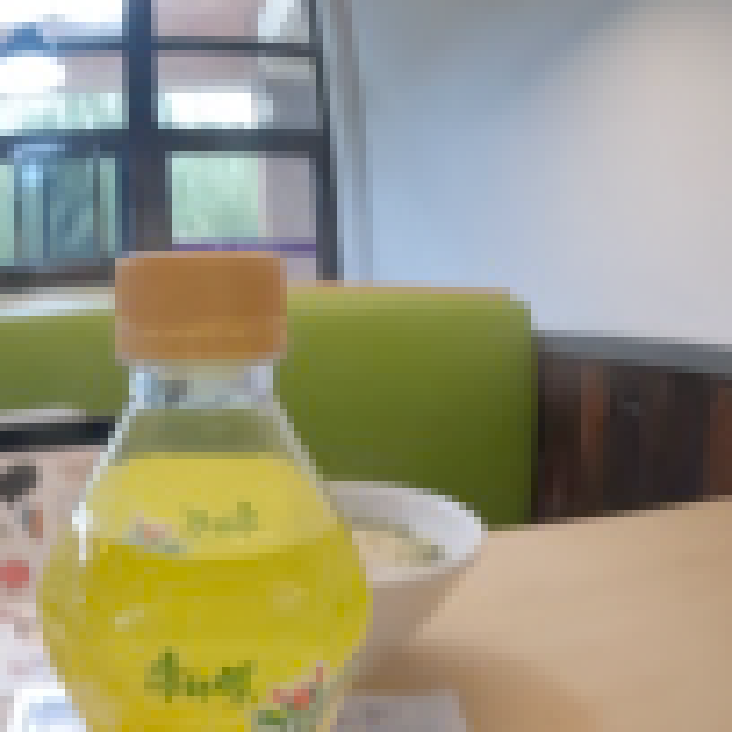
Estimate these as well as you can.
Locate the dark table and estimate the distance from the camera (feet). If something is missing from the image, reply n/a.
n/a

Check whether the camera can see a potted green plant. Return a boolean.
false

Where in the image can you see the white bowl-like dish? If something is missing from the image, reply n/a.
column 412, row 549

